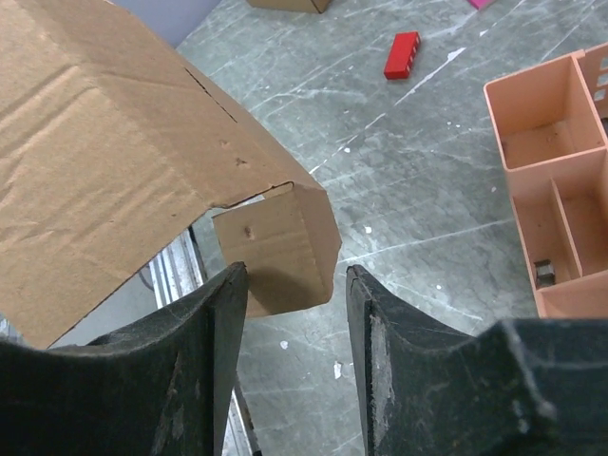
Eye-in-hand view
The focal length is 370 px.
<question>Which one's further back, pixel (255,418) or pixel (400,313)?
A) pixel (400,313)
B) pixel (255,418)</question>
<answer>B</answer>
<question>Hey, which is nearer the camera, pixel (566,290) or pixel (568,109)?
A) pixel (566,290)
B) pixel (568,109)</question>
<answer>A</answer>
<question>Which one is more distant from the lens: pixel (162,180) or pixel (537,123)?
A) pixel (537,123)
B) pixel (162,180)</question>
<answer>A</answer>
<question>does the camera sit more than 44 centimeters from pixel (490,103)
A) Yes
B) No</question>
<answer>B</answer>
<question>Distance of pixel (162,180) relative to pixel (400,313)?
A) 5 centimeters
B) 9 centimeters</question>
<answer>B</answer>
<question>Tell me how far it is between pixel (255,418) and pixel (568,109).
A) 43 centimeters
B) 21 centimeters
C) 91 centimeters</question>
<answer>A</answer>
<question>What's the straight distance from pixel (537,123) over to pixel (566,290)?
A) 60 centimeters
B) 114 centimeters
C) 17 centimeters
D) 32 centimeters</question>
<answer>C</answer>
